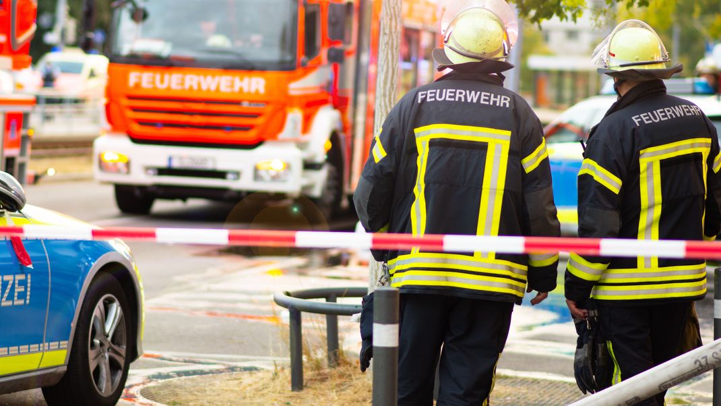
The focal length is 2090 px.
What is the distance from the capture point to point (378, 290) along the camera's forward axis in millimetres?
6150

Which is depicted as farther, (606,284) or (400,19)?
(400,19)

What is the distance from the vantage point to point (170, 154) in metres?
23.7

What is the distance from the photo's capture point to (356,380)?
34.1 ft

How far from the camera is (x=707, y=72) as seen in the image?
27.3m

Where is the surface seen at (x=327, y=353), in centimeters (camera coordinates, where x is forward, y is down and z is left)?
(1083, 78, 17)

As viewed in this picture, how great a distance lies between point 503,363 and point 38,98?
40893 millimetres

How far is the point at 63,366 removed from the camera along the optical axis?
362 inches

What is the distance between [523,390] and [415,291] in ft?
14.1

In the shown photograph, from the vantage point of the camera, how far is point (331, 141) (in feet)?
83.4

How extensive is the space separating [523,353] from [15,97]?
7.42 m

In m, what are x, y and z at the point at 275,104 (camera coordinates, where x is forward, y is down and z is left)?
(23.55, -1.11, 0.96)

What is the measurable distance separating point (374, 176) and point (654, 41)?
152 cm

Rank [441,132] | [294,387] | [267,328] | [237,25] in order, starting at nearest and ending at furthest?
[441,132] → [294,387] → [267,328] → [237,25]

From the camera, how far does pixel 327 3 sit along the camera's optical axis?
24.1m

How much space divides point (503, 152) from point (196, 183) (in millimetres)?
16853

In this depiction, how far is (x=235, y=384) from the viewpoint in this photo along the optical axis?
10891 mm

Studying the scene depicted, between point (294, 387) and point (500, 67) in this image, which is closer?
point (500, 67)

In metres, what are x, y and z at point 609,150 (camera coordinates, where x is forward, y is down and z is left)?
(7.51, -0.19, -0.90)

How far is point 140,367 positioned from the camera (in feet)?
39.1

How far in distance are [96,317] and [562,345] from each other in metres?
4.69

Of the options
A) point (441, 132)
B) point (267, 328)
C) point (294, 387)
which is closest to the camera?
point (441, 132)

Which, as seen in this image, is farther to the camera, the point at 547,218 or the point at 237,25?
the point at 237,25
